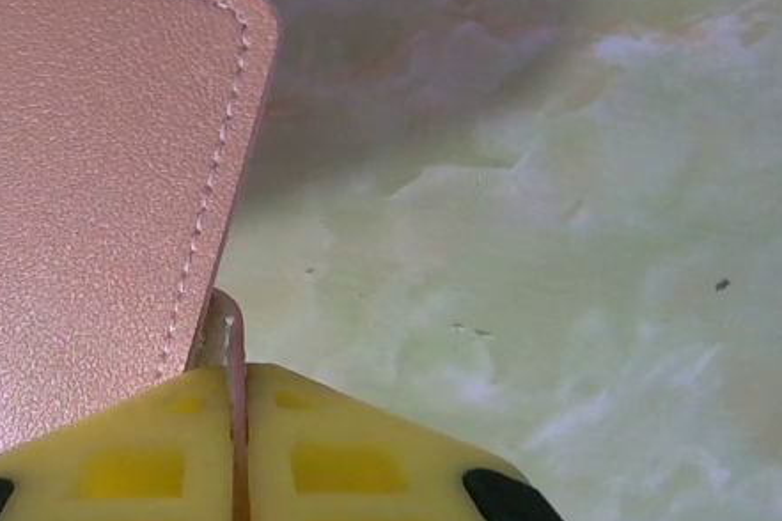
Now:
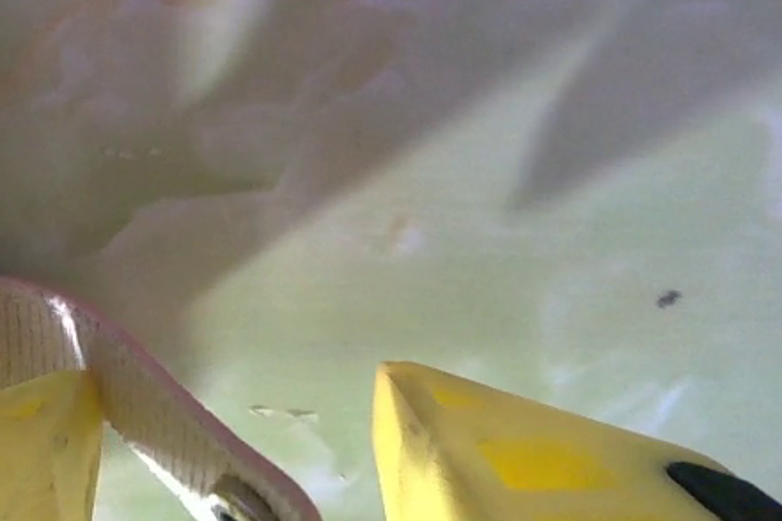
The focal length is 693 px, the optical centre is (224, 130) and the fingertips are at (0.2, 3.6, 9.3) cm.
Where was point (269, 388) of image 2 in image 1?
[468, 312]
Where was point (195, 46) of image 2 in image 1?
[493, 64]
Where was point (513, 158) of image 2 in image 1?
[656, 173]
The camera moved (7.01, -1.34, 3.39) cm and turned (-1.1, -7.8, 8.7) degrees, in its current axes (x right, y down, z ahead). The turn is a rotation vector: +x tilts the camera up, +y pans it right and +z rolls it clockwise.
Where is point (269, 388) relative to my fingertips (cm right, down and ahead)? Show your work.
In image 1: (468, 312)
Lens distortion: small
With the camera's turn undone = (468, 312) rotated by (1.1, 7.8, -8.7) degrees = (604, 260)
Shift in x = 604 - 269 = 335 px
Pixels from centre = 604 - 224 = 380 px
Depth = (focal length * move right - pixels from centre * move ahead) / shift = (693 * 7.01 - 380 * 3.39) / 335 = (4857.93 - 1288.2) / 335 = 3569.73 / 335 = 10.7 cm
Right of the camera = (x - centre x) * depth / focal length = (269 - 224) * 10.7 / 693 = 0.7 cm
Down from the camera = (y - centre y) * depth / focal length = (388 - 130) * 10.7 / 693 = 4.0 cm
Offset = (right, down, depth) - fingertips = (0.7, 4.0, 10.7) - (0.2, 3.6, 9.3) = (0.5, 0.4, 1.4) cm
Between the fingers? maybe
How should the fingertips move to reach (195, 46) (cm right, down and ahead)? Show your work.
In image 1: (493, 64)
Lens distortion: small
With the camera's turn undone = (493, 64) rotated by (1.1, 7.8, -8.7) degrees = (593, -4)
Shift in x = 593 - 195 = 398 px
Pixels from centre = 593 - 224 = 369 px
Depth = (focal length * move right - pixels from centre * move ahead) / shift = (693 * 7.01 - 369 * 3.39) / 398 = (4857.93 - 1250.91) / 398 = 3607.02 / 398 = 9.1 cm
Right of the camera = (x - centre x) * depth / focal length = (195 - 224) * 9.1 / 693 = -0.4 cm
Down from the camera = (y - centre y) * depth / focal length = (46 - 130) * 9.1 / 693 = -1.1 cm
Offset = (right, down, depth) - fingertips = (-0.4, -1.1, 9.1) - (0.2, 3.6, 9.3) = (-0.6, -4.7, -0.2) cm
Between the fingers? no
